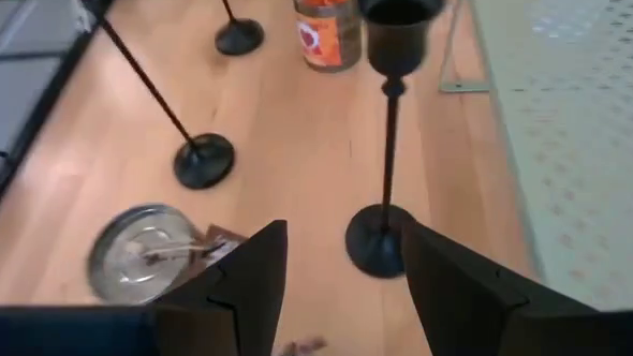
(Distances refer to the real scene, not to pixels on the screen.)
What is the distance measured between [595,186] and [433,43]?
312 millimetres

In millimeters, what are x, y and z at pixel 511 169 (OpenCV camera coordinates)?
(109, -5, 194)

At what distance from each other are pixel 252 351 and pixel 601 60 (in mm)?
267

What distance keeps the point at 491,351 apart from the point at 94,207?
1.350 ft

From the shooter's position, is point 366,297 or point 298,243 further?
point 298,243

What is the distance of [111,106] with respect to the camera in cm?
45.0

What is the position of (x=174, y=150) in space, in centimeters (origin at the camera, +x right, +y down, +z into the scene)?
(-16.3, -3.1, 39.9)

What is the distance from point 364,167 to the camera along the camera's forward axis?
14.08 inches

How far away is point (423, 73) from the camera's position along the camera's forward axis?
41.3 cm

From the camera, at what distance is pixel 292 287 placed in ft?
1.000

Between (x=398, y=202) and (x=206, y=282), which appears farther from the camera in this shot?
(x=398, y=202)

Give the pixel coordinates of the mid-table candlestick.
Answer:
(387,147)

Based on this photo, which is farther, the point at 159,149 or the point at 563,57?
the point at 159,149

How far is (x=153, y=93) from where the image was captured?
29.1cm

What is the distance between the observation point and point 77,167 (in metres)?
0.404

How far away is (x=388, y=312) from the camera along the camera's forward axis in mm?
286

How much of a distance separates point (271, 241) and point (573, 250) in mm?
154

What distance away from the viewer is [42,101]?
464 mm
